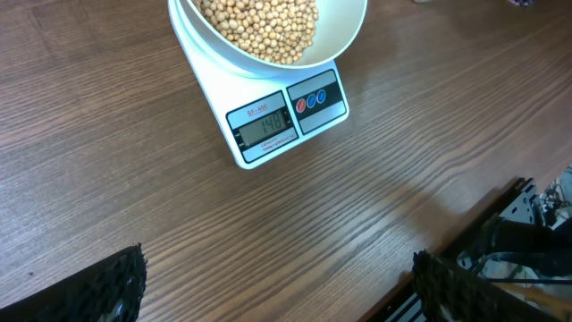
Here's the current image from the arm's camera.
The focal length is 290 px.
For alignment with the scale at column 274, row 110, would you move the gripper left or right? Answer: left
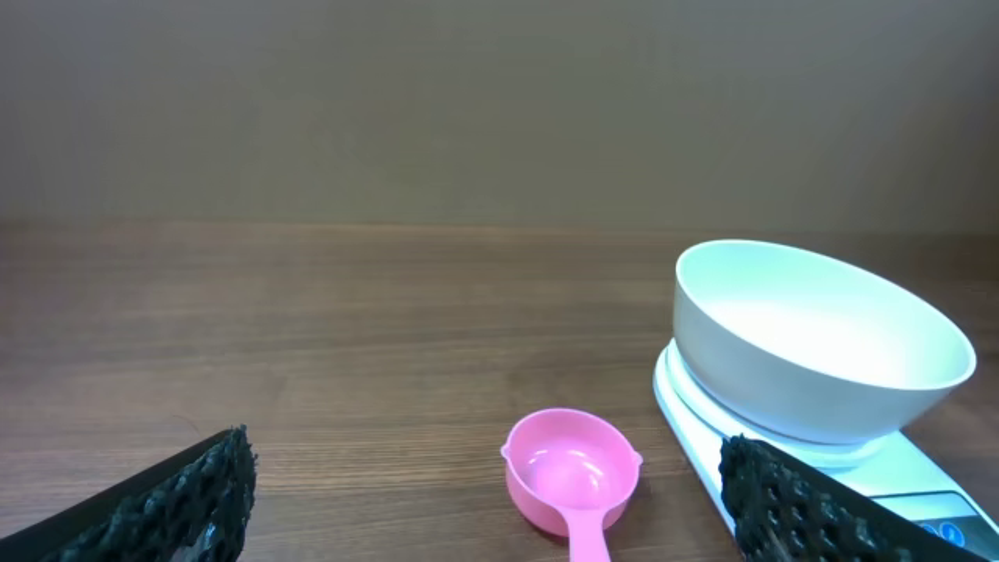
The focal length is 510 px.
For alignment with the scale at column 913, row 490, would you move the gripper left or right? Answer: right
